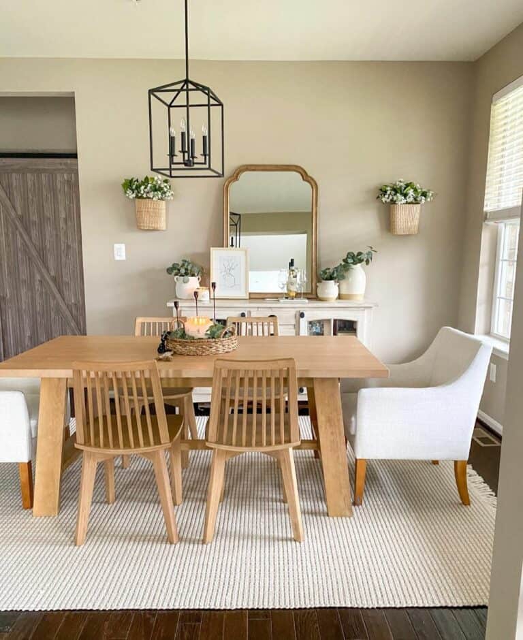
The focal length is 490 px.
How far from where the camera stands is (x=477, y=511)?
8.04ft

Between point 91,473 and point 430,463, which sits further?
point 430,463

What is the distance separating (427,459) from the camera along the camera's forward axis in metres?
2.44

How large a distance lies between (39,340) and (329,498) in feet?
11.4

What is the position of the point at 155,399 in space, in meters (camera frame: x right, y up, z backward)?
(-0.45, -0.34, -2.09)

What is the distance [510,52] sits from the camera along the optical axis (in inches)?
134

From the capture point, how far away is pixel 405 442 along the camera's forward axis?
2414mm

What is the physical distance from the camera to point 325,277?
405cm

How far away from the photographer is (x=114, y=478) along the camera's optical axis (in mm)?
2625

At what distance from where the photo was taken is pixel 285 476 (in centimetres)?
221

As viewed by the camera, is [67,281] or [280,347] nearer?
[280,347]

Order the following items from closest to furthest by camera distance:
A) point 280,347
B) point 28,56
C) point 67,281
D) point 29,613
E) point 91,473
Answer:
point 29,613 → point 91,473 → point 280,347 → point 28,56 → point 67,281

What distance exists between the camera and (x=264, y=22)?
10.8ft

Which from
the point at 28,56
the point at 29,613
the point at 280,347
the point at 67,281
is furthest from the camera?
the point at 67,281

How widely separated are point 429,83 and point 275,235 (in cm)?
175

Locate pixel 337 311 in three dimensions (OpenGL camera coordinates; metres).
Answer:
(0.60, 0.07, -3.93)

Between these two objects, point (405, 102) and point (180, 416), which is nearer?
point (180, 416)

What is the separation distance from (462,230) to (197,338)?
273cm

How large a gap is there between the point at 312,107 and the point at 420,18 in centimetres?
106

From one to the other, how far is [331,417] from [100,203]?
2869 mm

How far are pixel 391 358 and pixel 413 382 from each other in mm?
1343

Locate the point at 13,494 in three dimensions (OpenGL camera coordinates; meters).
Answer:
(-1.32, -0.93, -2.63)

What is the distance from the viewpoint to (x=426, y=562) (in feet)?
6.78
